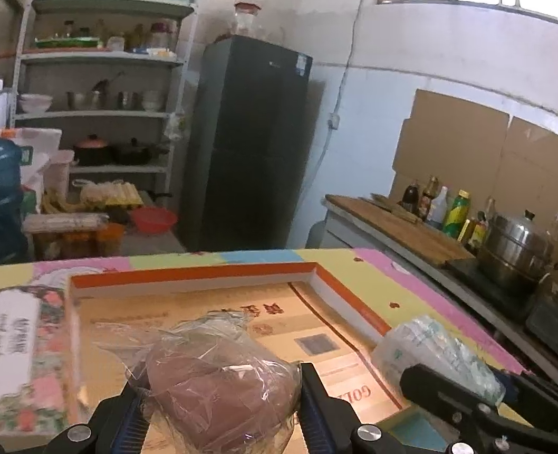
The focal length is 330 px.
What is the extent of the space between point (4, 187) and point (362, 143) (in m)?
1.808

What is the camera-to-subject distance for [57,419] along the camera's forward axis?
116 mm

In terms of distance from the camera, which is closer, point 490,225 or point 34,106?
point 490,225

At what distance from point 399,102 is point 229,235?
1377 mm

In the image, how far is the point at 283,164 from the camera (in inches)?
86.94

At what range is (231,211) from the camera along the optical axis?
6.906 ft

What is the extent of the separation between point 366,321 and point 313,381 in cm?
26.7

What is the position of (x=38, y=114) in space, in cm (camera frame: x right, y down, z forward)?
(-129.7, -71.3, 139.9)

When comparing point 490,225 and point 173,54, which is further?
point 173,54

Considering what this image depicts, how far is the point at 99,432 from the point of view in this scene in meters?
0.062

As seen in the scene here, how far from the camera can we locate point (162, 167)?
6.343 feet

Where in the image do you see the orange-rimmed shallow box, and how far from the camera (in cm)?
(191, 277), 33.8 cm

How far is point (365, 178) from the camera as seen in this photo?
6.247 ft

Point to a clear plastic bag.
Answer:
(221,398)

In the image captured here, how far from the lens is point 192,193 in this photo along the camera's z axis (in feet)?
6.836

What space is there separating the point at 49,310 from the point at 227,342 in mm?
169

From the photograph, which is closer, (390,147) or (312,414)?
(312,414)

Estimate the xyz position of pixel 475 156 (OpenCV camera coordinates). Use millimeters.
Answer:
(922, -363, 1297)

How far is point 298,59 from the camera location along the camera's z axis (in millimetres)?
1862
